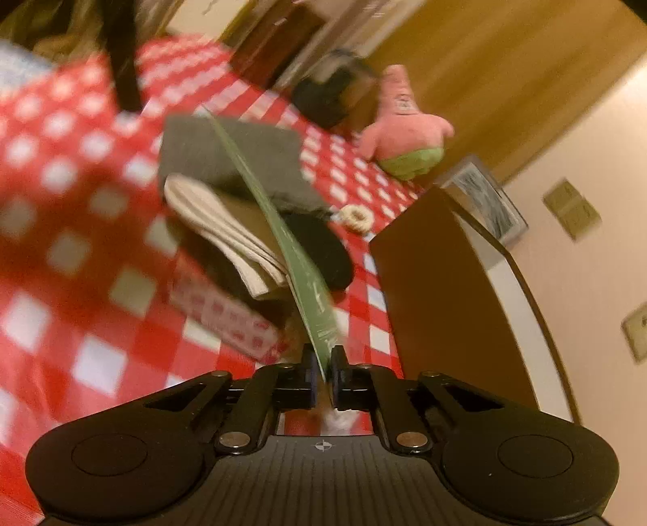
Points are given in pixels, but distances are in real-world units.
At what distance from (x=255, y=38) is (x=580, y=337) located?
80.7 centimetres

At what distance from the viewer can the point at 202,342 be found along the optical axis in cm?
17.6

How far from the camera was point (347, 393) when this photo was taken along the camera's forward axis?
0.09 meters

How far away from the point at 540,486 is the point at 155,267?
0.22 meters

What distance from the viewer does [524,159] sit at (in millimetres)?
650

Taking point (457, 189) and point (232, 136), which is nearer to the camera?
point (232, 136)

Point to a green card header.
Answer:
(282,235)

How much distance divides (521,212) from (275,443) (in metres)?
0.80

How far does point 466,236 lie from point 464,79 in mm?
536

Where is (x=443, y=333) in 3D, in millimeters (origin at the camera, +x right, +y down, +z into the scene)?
(111, 49, 258)

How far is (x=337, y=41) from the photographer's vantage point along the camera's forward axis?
1.570 feet

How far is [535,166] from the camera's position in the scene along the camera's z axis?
63.4 centimetres

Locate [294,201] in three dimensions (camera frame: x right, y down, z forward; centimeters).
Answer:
(-2.7, -7.8, 29.3)

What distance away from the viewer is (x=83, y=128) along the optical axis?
18.4 centimetres

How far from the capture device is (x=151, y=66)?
305mm

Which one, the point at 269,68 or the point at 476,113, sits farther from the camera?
the point at 476,113

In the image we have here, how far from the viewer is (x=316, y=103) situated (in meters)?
0.50

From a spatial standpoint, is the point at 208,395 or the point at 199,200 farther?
the point at 199,200
